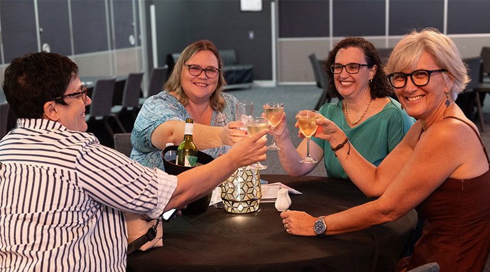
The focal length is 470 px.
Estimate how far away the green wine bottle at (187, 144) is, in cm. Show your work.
Edges: (187, 118), (187, 167)
Physical size ≈ 18.5 cm
Apparent size = 167 − 118 = 49 px
Distance = focal length × physical size ÷ apparent size = 470 × 18.5 ÷ 49 = 177.4 cm
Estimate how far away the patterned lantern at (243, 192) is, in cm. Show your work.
Edges: (241, 167), (240, 214)
Physical size ≈ 18.2 cm
Apparent size = √((241 − 240)² + (214 − 167)²) = 47 px
Distance = focal length × physical size ÷ apparent size = 470 × 18.2 ÷ 47 = 182.0 cm
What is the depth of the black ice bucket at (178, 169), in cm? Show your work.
Edges: (197, 151), (197, 214)
Physical size ≈ 24.6 cm
Apparent size = 214 − 151 = 63 px
Distance = focal length × physical size ÷ apparent size = 470 × 24.6 ÷ 63 = 183.5 cm
